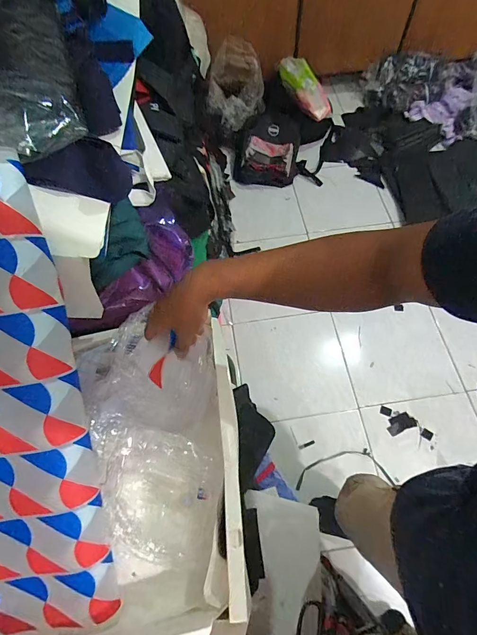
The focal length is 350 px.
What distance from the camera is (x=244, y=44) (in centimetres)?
136.6

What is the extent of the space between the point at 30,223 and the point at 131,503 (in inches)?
16.37

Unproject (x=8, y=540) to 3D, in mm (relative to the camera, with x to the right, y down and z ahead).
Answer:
(-282, 275, 425)

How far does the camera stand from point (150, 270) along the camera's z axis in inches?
23.96

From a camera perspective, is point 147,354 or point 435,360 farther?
point 435,360

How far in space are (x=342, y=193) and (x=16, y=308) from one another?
5.439ft

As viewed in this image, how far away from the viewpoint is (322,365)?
1.284 m

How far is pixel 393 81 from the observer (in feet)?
5.969

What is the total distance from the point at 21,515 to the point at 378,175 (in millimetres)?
1894

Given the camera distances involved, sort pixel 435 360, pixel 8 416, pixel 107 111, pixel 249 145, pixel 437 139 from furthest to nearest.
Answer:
pixel 437 139, pixel 249 145, pixel 435 360, pixel 107 111, pixel 8 416

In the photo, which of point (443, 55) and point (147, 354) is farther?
point (443, 55)

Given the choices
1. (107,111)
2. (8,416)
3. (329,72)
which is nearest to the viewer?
(8,416)

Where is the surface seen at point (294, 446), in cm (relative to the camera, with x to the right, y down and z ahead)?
(19.2, 44.2, 118.4)

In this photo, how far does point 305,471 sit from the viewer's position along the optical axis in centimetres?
114.4

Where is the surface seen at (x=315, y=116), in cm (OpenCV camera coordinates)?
(37.6, -98.6, 169.2)

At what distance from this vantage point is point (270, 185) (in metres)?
1.747

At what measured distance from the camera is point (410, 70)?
1.814 metres

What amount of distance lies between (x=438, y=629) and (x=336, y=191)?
1.693 metres

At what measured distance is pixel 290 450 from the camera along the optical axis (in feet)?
3.858

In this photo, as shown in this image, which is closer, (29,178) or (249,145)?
(29,178)

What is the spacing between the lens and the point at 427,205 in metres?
1.727

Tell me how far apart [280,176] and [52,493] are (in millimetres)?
1640

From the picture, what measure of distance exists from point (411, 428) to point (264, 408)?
513mm
